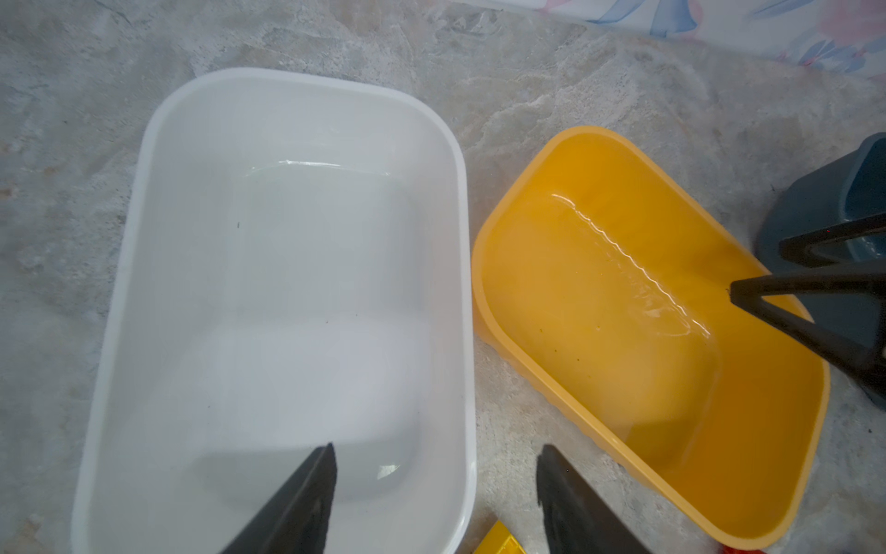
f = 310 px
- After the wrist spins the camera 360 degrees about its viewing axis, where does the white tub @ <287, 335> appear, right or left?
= left
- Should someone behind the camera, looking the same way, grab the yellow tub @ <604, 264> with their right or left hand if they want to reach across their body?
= left
